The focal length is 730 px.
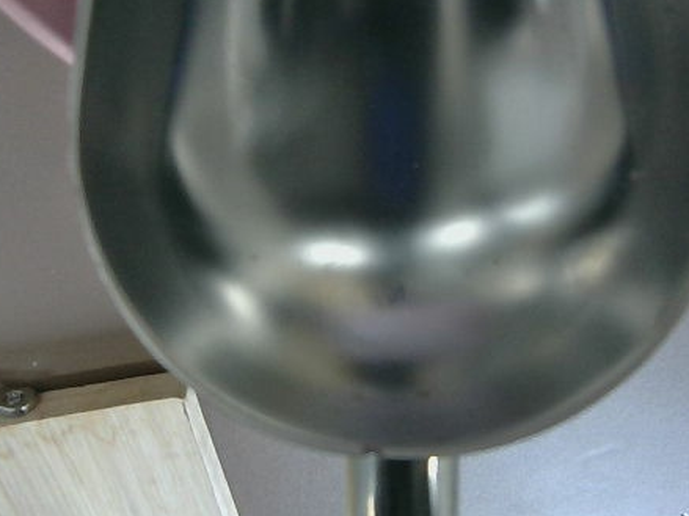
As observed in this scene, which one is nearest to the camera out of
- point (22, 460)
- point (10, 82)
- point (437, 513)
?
point (437, 513)

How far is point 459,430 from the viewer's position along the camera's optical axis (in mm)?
141

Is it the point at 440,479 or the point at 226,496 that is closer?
the point at 440,479

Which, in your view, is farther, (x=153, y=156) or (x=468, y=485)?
(x=468, y=485)

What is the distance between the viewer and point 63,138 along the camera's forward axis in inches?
9.36

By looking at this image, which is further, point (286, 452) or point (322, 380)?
point (286, 452)

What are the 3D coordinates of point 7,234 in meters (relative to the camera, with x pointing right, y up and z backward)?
(-0.120, 0.008, -0.256)

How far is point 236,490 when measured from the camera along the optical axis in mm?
339

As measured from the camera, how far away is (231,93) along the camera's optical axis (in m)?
0.15

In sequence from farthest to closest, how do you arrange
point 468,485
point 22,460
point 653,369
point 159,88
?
point 468,485, point 653,369, point 22,460, point 159,88

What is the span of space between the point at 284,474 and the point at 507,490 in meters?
0.11

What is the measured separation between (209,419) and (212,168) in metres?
0.19

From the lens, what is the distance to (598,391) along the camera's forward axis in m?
0.17

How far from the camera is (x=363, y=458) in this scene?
0.428 feet

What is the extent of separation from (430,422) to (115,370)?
0.19 meters

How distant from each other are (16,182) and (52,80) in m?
0.04

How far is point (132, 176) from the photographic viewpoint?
0.15 m

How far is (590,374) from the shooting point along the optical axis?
0.16 metres

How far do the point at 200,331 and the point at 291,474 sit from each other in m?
0.21

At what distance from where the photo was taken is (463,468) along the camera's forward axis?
0.35m

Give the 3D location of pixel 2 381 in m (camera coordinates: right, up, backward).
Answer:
(-0.138, -0.050, -0.293)

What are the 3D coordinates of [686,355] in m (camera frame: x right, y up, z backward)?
(0.147, -0.042, -0.318)
